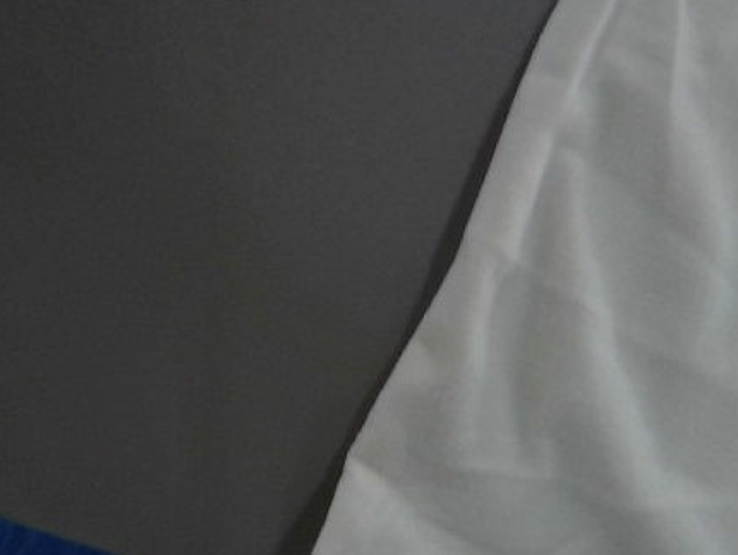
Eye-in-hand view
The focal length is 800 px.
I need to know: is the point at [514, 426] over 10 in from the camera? no
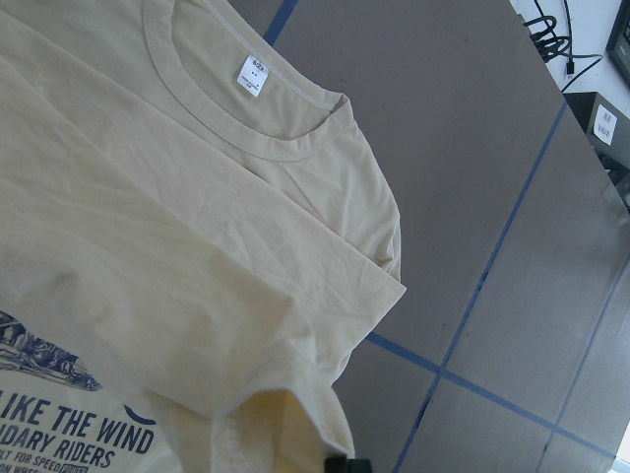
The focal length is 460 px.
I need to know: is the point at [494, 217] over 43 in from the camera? no
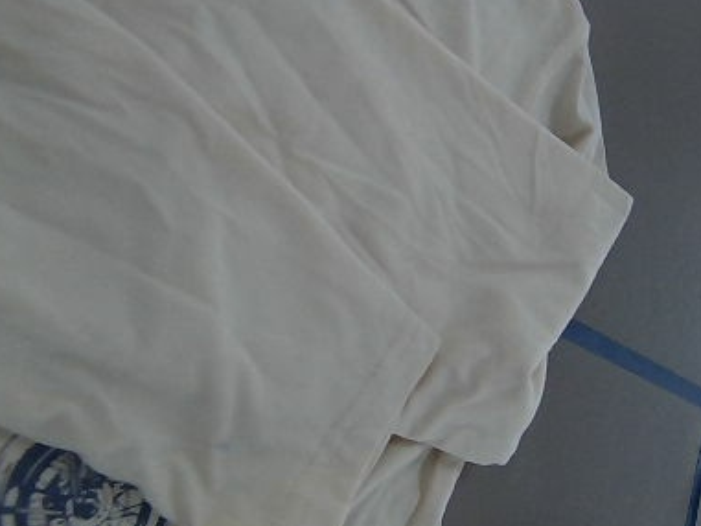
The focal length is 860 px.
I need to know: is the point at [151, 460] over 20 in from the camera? no
